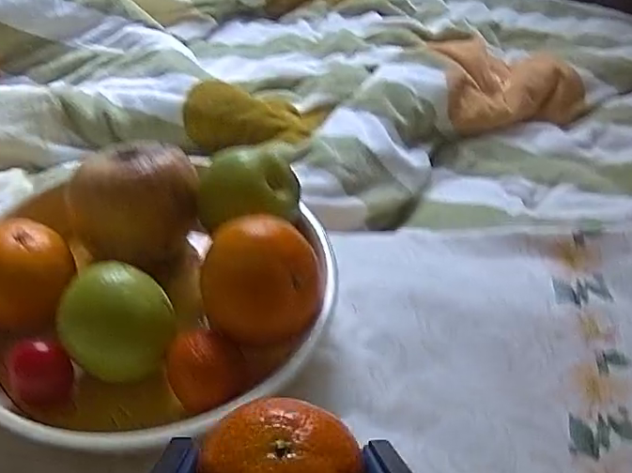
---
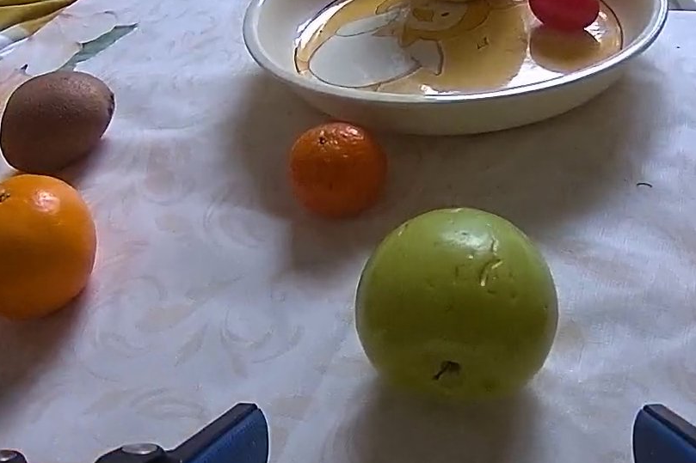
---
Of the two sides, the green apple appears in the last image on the right.
